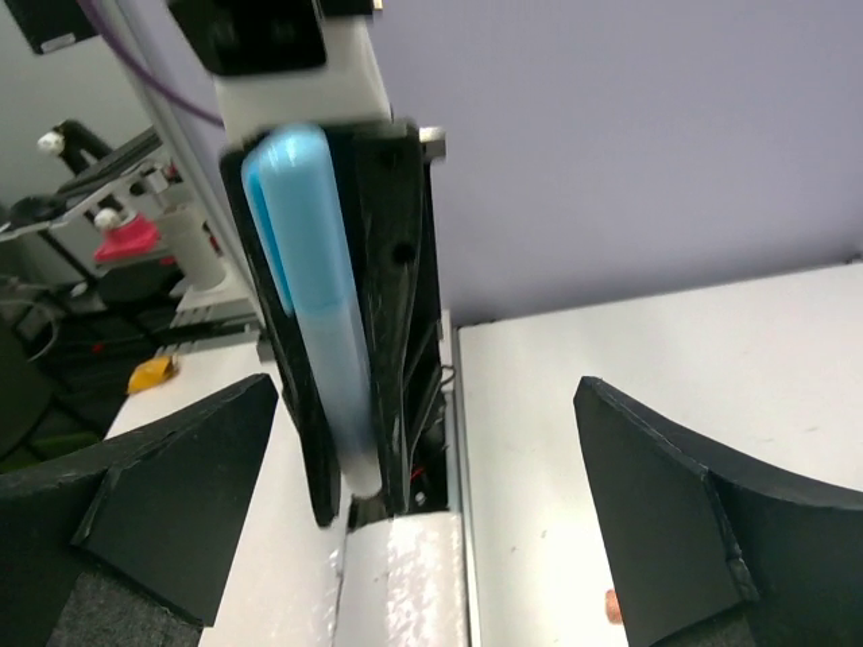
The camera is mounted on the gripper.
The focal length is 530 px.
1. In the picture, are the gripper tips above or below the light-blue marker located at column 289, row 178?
below
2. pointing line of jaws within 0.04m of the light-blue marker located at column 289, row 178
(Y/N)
N
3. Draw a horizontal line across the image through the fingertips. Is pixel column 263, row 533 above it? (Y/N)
N
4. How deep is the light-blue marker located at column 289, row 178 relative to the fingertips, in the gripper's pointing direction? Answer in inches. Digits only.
0.6
